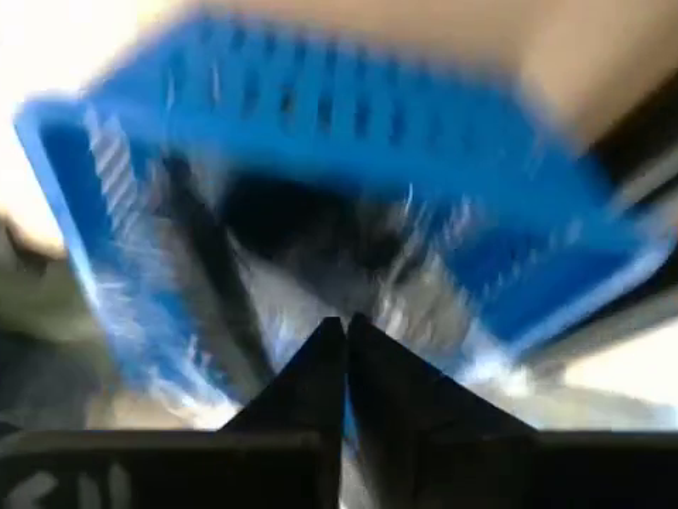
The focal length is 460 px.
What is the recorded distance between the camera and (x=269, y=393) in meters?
0.069

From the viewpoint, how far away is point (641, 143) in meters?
0.139

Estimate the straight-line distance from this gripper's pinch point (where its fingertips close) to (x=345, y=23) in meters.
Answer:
0.079

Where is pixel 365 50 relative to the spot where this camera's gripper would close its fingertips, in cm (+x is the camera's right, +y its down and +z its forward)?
(0.6, -7.3, 1.5)

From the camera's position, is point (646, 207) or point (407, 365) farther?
point (646, 207)

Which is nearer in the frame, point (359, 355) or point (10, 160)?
point (359, 355)

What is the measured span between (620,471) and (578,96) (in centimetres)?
11.7

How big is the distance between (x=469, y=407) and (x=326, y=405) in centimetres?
2.0

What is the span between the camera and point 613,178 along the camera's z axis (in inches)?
5.94

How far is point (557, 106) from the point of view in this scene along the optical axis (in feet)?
0.438

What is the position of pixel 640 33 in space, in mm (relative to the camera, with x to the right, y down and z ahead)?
(70, -52, 115)

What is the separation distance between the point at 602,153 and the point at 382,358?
0.105m

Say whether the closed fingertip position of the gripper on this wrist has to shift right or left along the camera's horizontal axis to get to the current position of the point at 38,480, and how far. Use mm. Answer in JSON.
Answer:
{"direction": "left", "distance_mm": 24}

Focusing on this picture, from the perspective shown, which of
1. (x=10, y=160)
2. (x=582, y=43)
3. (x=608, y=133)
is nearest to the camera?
(x=582, y=43)

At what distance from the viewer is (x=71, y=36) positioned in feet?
0.405

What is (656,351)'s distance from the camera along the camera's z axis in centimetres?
23.7

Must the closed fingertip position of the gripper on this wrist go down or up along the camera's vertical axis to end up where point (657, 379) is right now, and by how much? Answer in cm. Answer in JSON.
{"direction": "down", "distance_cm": 4.8}

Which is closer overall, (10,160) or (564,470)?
(564,470)

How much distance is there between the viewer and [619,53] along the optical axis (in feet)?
0.391

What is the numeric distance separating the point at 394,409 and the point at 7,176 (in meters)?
0.190

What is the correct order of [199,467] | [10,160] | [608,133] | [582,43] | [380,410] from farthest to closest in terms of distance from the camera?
[10,160] → [608,133] → [582,43] → [380,410] → [199,467]

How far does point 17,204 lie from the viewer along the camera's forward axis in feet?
0.655

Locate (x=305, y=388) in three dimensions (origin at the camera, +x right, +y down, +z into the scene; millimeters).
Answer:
(-5, 20, 70)

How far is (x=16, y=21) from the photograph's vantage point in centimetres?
12.0

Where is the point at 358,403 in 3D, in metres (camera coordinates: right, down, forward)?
(0.004, 0.029, 0.091)

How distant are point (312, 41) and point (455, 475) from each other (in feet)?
0.356
